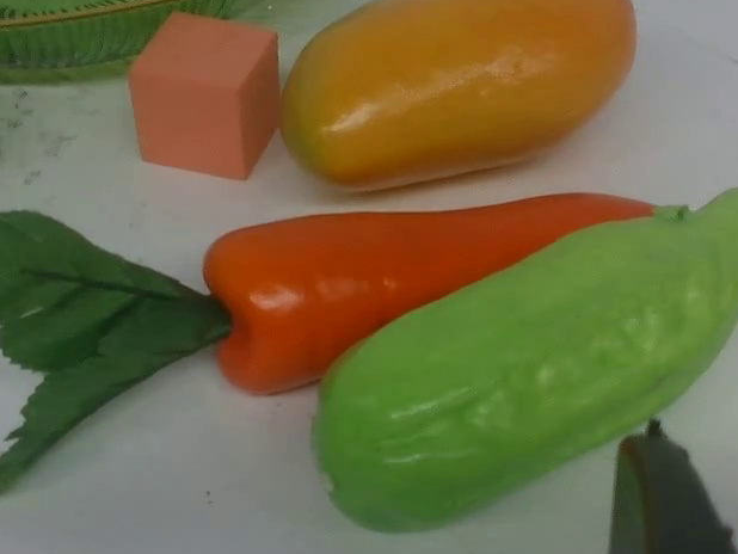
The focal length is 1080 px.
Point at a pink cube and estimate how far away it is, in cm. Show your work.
Location: (205, 85)
Edge pixels: (191, 170), (218, 19)
Span in the image = √((218 − 191)² + (170 − 19)²) = 153 px
Actual span ≈ 4.7 cm
Depth = focal length × actual span / span in the image = 1080 × 4.7 / 153 = 33.2 cm
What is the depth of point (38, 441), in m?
0.255
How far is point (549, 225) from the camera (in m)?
0.283
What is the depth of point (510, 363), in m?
0.226
